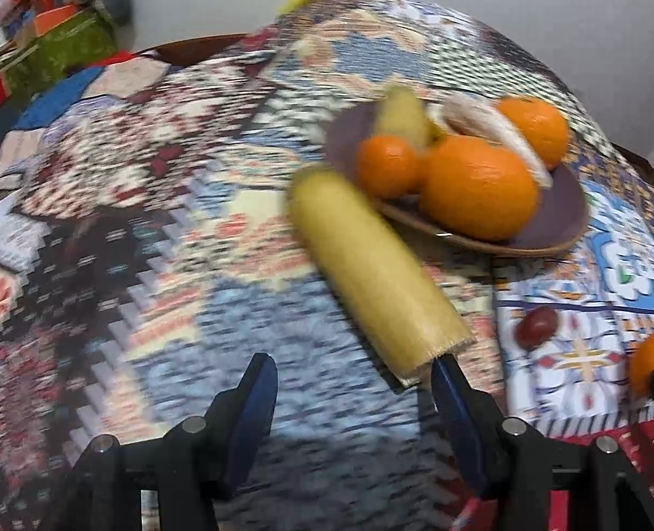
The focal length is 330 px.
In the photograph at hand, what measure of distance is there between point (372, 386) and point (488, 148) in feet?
0.401

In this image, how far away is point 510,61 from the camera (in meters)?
0.411

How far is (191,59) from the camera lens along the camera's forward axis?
682 millimetres

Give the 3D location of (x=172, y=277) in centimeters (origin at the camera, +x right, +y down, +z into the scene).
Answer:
(-7.3, 0.5, 14.5)

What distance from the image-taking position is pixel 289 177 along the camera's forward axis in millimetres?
184

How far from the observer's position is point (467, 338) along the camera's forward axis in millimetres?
117

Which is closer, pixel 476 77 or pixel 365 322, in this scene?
pixel 365 322

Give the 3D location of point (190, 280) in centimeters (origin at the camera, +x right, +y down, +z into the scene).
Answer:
(-6.3, 0.7, 14.5)

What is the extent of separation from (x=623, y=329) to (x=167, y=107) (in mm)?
352

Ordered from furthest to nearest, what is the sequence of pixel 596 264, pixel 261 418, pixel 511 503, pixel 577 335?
pixel 596 264
pixel 577 335
pixel 261 418
pixel 511 503

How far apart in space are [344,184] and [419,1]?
1.714 feet

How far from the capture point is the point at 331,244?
5.52 inches

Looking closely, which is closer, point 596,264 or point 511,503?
point 511,503

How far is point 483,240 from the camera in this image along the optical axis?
5.81 inches

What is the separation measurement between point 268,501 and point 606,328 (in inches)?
7.68

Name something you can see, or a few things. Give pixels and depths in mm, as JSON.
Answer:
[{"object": "yellow roll", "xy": [375, 263], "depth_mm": 131}]

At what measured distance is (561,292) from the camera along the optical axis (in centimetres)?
15.6

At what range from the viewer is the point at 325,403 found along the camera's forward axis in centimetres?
12.2
